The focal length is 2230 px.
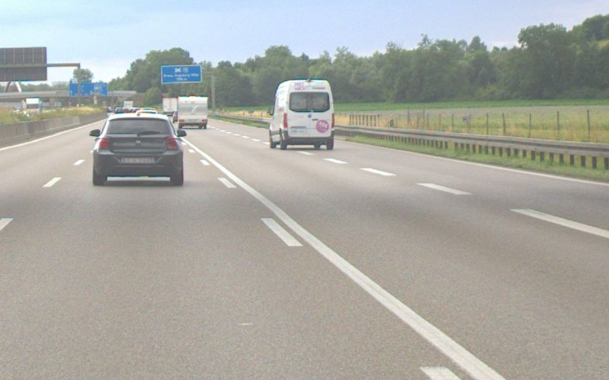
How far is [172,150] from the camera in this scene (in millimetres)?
41484

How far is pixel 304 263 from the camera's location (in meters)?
21.6

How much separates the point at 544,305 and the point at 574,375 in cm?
452

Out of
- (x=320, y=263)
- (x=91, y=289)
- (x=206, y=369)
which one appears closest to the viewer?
(x=206, y=369)

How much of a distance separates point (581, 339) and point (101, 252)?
31.3 feet

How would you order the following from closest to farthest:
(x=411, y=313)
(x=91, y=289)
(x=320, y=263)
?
(x=411, y=313)
(x=91, y=289)
(x=320, y=263)

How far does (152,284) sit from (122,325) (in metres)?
3.70

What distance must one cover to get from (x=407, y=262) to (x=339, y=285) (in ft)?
9.45

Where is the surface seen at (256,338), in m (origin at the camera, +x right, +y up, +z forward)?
(-0.32, -0.96, 14.65)

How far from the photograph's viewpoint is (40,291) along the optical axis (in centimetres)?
1845

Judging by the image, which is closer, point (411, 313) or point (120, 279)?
point (411, 313)

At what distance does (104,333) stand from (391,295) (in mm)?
3630

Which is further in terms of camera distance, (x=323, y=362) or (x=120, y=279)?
(x=120, y=279)

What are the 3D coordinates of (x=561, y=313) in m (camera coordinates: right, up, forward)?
(1.87, -0.90, 16.43)

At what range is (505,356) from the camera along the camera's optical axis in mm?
13620

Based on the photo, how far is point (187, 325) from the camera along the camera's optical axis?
50.9 ft

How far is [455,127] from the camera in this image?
256 ft

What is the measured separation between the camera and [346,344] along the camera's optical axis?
1419 centimetres

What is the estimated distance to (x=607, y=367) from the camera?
1319 cm

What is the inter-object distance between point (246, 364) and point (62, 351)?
139 centimetres

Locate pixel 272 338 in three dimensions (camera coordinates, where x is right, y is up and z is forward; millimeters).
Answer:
(-210, -964, 14646)

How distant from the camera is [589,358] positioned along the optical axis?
1359cm
